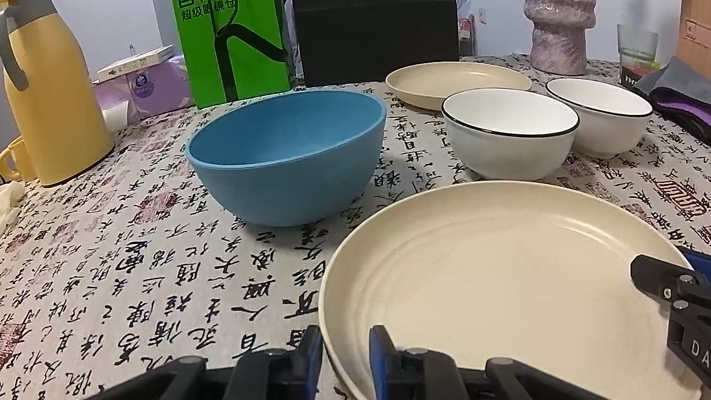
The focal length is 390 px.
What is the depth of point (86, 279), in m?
0.282
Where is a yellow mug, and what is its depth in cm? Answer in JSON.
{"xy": [16, 150], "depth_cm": 50.7}
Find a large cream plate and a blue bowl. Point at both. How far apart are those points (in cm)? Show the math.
Large cream plate: pixel (426, 84), depth ~ 55.1 cm
Blue bowl: pixel (249, 153), depth ~ 34.1 cm
Gap in the image plane ~ 25.9 cm
Depth gap = 55.1 - 34.1 = 21.0 cm
Straight-line distance = sqrt(gap in the image plane**2 + depth gap**2) = sqrt(25.9**2 + 21.0**2) = 33.3 cm
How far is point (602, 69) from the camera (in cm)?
64.7
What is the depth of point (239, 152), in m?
0.334
